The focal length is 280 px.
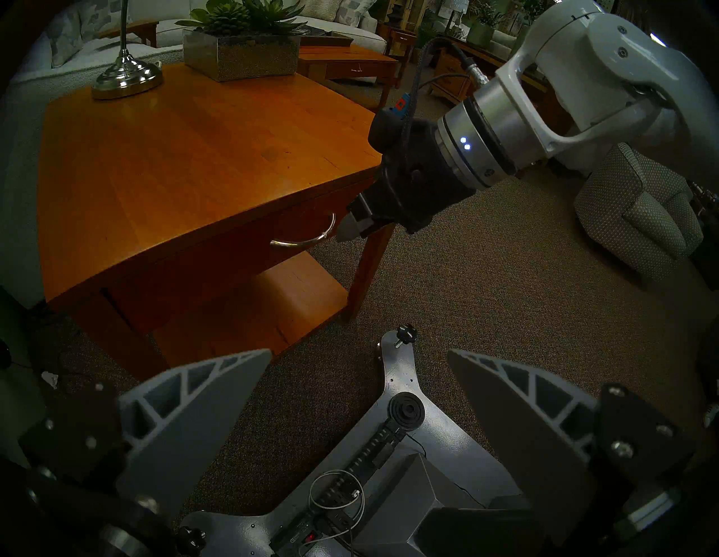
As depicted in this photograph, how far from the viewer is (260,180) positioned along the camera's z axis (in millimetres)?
304

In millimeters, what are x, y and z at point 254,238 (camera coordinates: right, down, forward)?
(-120, -48, 309)

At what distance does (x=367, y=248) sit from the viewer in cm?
67.7

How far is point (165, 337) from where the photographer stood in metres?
0.65

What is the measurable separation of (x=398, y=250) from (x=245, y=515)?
1.05 m

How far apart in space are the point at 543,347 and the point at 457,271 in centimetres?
47.3

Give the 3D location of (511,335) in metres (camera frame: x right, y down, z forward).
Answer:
(0.611, 0.222, 1.051)

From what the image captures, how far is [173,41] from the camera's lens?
1.09 meters

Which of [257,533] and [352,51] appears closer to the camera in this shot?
[257,533]

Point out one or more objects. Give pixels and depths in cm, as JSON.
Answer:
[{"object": "wide orange-brown wooden drawer", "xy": [218, 257], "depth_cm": 28.8}]

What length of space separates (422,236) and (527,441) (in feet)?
4.23

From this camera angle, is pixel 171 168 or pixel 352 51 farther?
pixel 352 51

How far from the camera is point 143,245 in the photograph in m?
0.21

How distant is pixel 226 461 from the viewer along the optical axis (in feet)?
1.97

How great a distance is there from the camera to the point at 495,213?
1.61m

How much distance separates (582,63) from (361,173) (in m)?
0.28

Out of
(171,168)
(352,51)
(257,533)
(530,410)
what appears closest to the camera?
(530,410)

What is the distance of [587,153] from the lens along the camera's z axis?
81.96 inches
